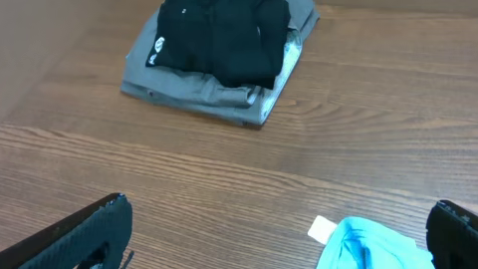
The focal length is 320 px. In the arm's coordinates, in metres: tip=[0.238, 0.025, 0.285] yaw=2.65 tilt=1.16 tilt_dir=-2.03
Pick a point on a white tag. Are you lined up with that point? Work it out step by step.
White tag: pixel (323, 229)
Going straight down, the gripper lands: below the image
Offset right in the image: about 0.031 m
Offset up in the image: about 0.090 m
Image right, in the arm's axes = (cos(yaw), sin(yaw)) = (cos(2.65), sin(2.65)) = (-0.882, 0.472)
Image up, in the arm's axes = (-sin(yaw), cos(yaw)) = (-0.472, -0.882)
Move = offset right * image right + offset up * image up = 0.031 * (-0.882, 0.472) + 0.090 * (-0.472, -0.882) = (-0.070, -0.065) m
Goal = tip + move = (0.238, 0.025) + (-0.070, -0.065) = (0.168, -0.040) m
Length of the move = sqrt((-0.070)^2 + (-0.065)^2) = 0.096 m
Lined up (within 0.02 m)? 0.096 >= 0.02, so no
